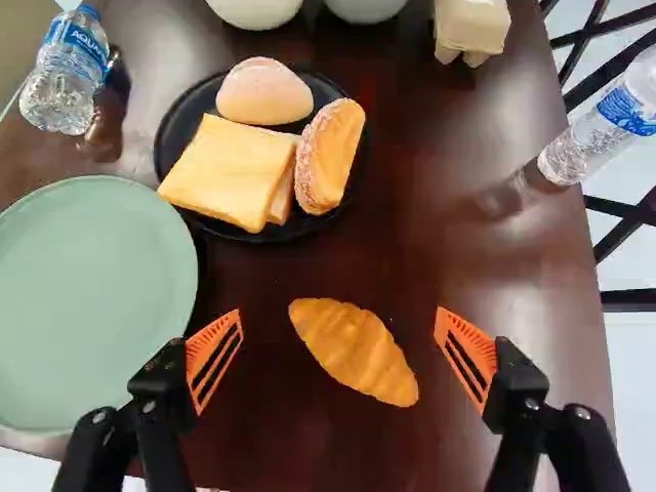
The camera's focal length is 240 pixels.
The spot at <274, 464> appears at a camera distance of 22.3 cm.
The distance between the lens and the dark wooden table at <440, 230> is 29.5 cm.
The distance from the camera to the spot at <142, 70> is 33.6 cm.
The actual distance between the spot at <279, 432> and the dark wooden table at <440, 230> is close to 27.3 cm.
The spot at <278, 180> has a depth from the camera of 26.1 cm.
